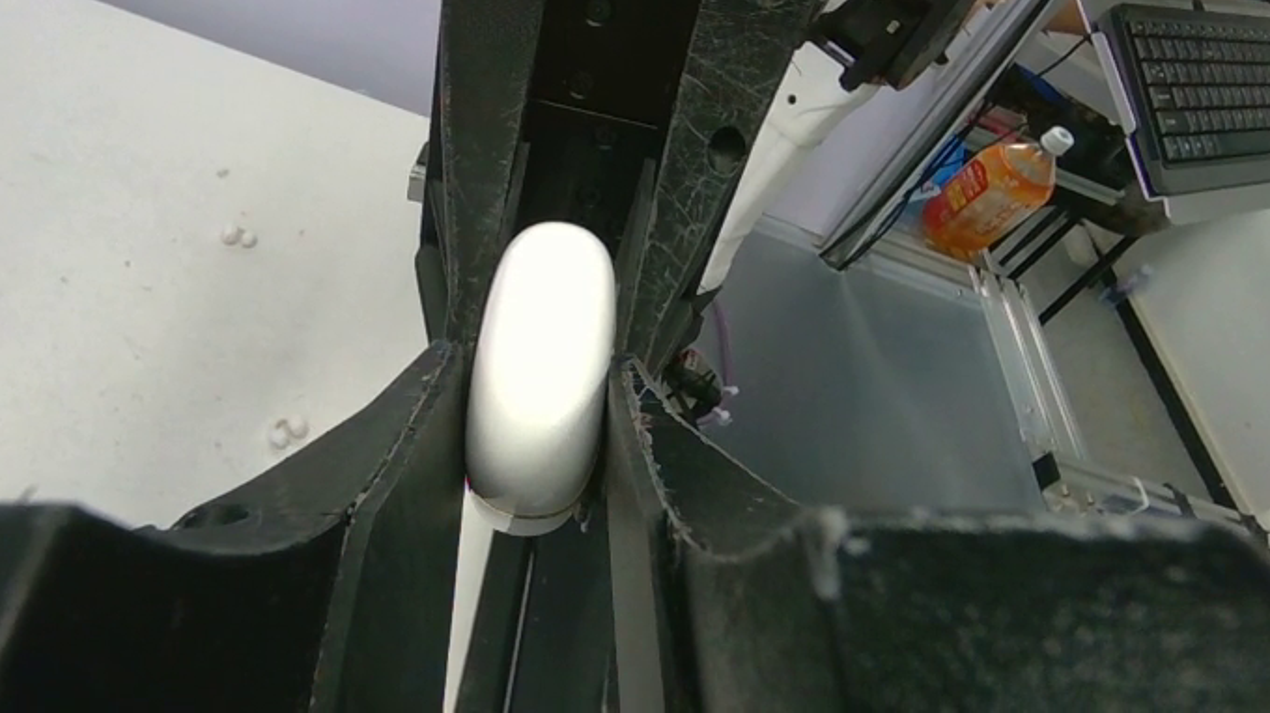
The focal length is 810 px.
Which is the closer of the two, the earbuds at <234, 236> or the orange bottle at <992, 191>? the earbuds
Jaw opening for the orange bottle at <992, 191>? around 10.3 cm
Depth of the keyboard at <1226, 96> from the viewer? around 62.7 cm
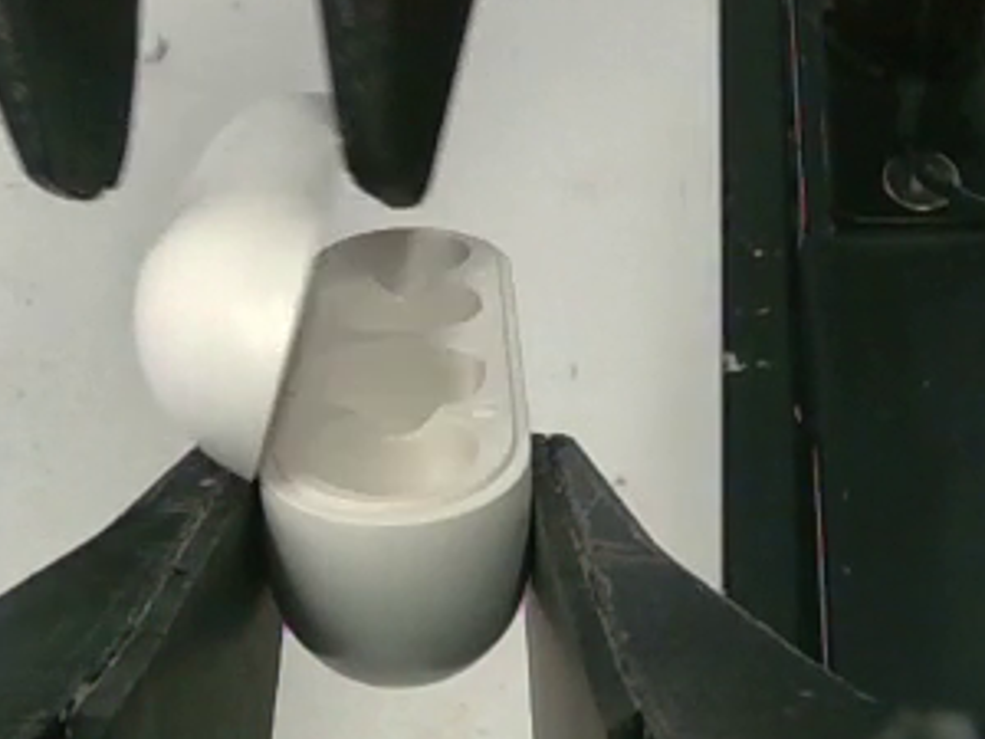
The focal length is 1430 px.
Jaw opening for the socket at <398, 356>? around 2.3 cm
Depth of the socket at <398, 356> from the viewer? around 12.7 cm
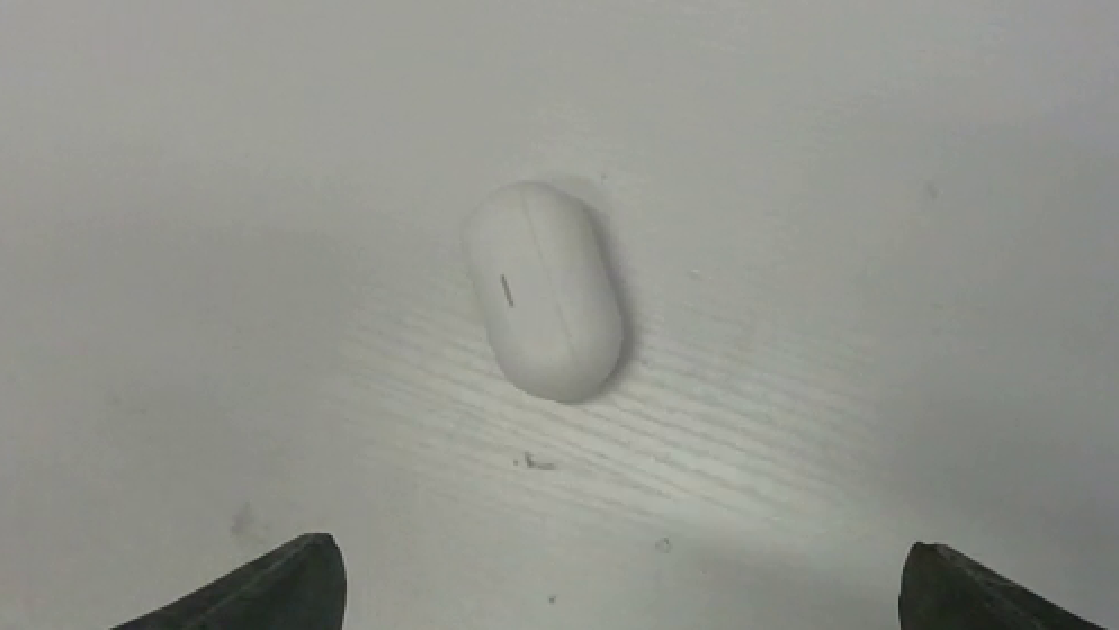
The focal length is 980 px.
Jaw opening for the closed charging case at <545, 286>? around 4.1 cm
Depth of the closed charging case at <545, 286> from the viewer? around 28.6 cm
